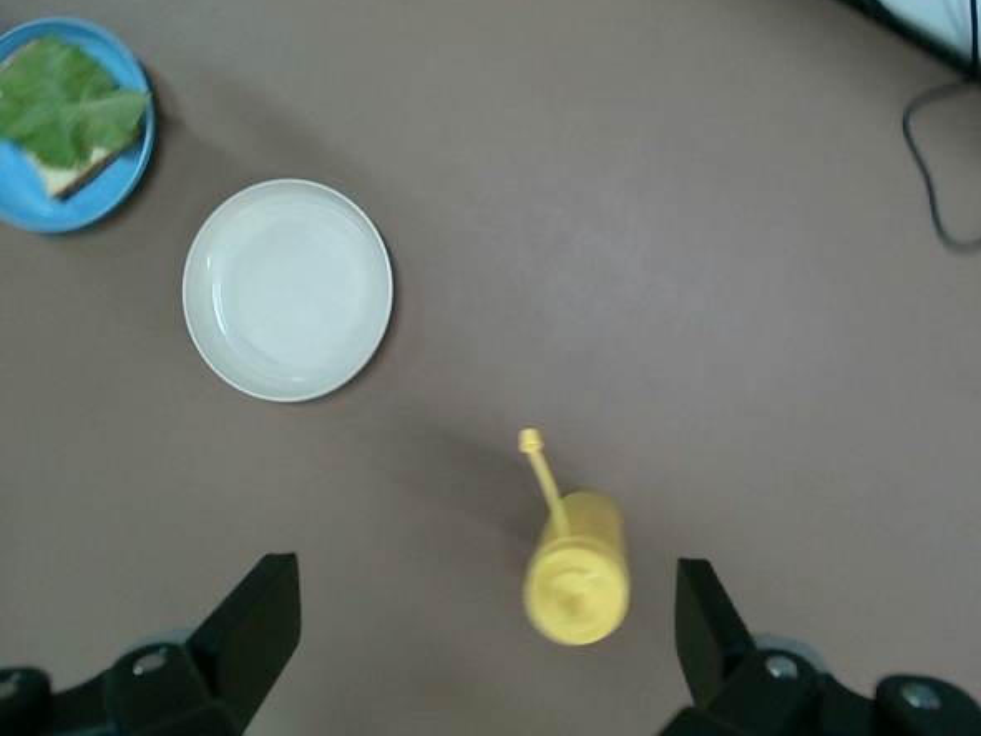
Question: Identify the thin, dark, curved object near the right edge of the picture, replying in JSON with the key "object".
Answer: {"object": "cable"}

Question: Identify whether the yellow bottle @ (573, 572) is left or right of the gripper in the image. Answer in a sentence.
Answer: To bring the tool in line with the yellow bottle @ (573, 572), nudge it right.

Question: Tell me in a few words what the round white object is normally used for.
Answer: Serving or holding food

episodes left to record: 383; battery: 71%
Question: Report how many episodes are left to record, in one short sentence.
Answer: There are 383 episodes left to record.

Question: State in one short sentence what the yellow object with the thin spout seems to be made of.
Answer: It seems to be made of plastic.

